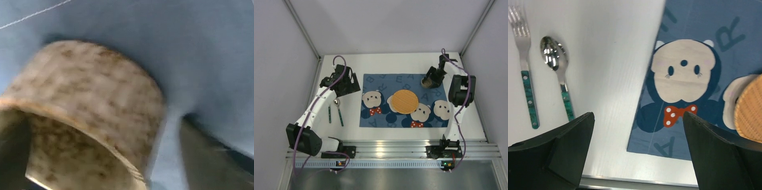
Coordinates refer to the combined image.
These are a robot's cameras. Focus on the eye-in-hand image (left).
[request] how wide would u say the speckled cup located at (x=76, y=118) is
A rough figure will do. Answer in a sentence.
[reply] Side to side, the width of the speckled cup located at (x=76, y=118) is about 6cm.
